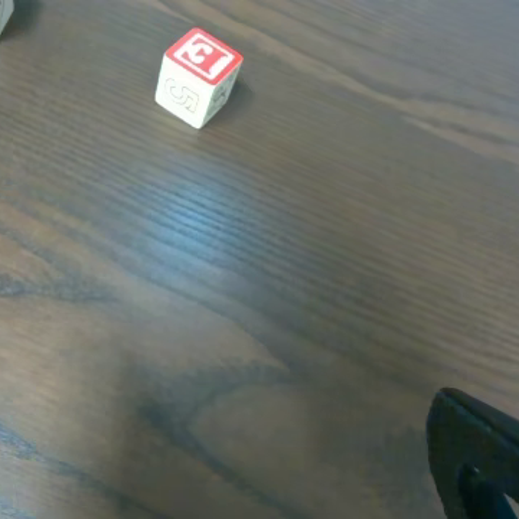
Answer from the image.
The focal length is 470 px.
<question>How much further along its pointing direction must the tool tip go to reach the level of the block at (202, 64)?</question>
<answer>16.7 cm</answer>
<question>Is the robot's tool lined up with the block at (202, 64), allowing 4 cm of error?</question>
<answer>no</answer>
